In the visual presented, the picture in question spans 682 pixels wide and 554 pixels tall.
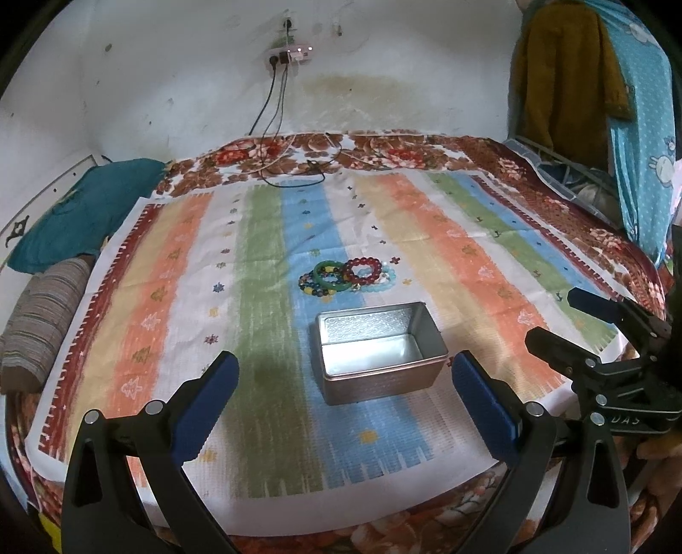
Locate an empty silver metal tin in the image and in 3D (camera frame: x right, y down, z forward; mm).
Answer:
[380,352], at (48, 97, 347)

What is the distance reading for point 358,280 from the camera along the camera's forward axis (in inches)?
17.89

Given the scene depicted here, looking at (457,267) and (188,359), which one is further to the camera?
(457,267)

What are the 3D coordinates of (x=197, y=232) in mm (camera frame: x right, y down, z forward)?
(-363, -118, 562)

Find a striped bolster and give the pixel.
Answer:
(38, 320)

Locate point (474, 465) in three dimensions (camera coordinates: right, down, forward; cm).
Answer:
(14.3, 20.4, 21.1)

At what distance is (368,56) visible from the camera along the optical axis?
30.82 inches

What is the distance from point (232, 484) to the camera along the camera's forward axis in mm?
197

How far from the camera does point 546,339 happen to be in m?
0.116

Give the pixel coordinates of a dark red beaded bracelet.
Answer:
(364, 271)

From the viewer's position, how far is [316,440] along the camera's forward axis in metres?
0.250

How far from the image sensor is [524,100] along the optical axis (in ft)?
2.836

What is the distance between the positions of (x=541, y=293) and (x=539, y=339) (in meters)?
0.432

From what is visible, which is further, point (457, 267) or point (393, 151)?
point (393, 151)

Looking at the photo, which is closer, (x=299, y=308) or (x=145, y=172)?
(x=299, y=308)

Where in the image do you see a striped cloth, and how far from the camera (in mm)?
(447,239), 559 mm

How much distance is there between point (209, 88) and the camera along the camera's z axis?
0.731 m

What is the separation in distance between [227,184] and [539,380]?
95.2 cm

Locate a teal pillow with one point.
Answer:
[80,212]

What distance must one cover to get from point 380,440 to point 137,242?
720 mm

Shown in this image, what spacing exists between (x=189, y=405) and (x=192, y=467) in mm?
245

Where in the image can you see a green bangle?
(328, 275)

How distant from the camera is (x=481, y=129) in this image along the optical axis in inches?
42.63
